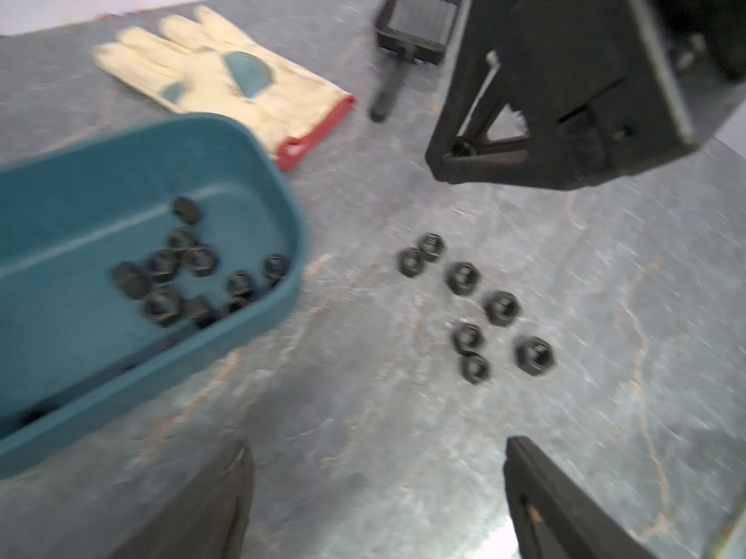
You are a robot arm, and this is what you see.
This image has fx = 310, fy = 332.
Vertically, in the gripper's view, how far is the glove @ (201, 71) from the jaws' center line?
11.8 centimeters up
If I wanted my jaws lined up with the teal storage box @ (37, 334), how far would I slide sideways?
23.2 centimeters left
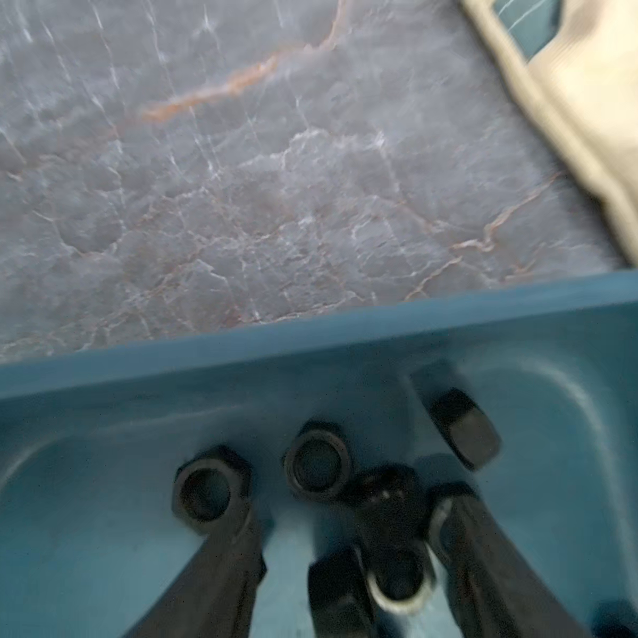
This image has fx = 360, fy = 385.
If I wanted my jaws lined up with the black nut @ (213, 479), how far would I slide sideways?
4.4 centimeters left
